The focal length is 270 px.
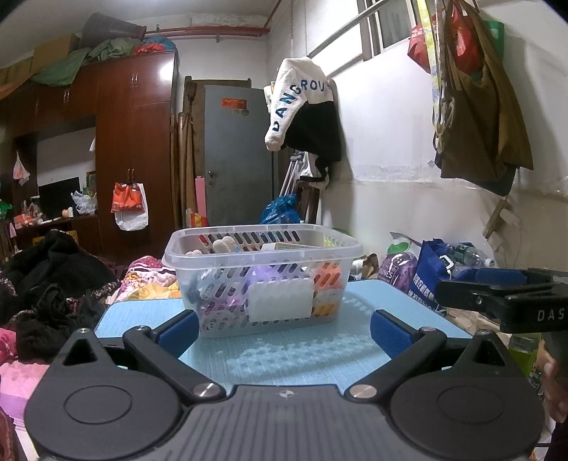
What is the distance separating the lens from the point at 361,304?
472 millimetres

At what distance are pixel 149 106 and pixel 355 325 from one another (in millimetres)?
2530

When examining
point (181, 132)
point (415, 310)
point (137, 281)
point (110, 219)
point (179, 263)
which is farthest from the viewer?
point (181, 132)

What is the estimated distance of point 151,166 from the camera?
83.45 inches

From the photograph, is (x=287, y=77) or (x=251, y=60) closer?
(x=287, y=77)

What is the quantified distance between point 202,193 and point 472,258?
251.4 cm

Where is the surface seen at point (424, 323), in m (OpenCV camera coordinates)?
(0.235, 0.120, 0.397)

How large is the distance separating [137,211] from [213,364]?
89.28 inches

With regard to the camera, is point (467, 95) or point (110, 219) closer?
point (467, 95)

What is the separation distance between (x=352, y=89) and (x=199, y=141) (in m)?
1.827

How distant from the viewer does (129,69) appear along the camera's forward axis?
1.746m

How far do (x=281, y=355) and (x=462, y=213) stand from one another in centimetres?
83.0

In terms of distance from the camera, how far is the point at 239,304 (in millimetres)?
361

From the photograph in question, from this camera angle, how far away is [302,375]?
29.5 cm

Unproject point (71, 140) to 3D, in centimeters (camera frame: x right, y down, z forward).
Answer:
(-243.1, -127.4, 206.7)

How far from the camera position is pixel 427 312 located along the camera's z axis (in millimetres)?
434

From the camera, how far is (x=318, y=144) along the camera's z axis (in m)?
1.399

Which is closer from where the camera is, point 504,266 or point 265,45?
point 504,266

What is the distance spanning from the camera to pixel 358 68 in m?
1.183

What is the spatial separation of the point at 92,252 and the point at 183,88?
2021 mm

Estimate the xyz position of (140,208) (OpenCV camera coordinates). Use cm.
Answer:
(-130.7, -39.5, 212.6)

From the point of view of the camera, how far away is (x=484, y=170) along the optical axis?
0.525m

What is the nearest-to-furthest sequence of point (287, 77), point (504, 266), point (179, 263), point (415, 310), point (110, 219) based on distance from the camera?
point (179, 263) < point (415, 310) < point (504, 266) < point (287, 77) < point (110, 219)
